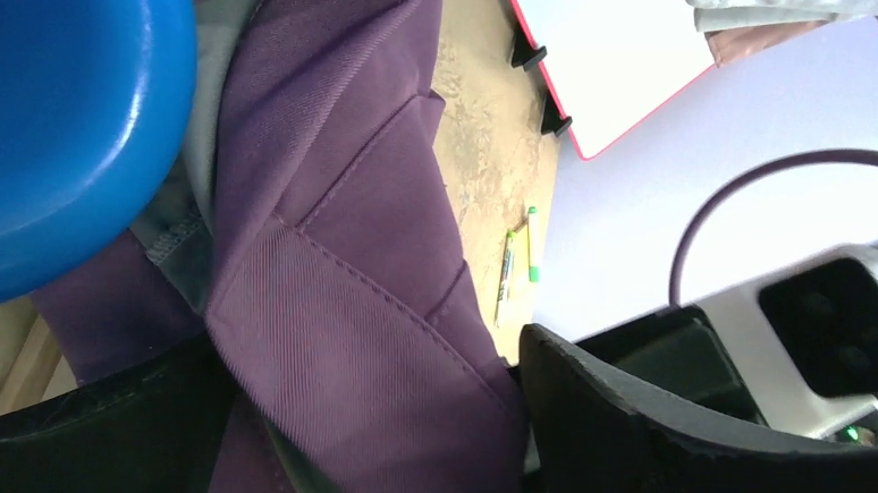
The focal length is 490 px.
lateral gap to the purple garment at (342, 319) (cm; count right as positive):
-0.7
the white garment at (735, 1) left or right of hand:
right
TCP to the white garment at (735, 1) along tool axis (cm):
17.2
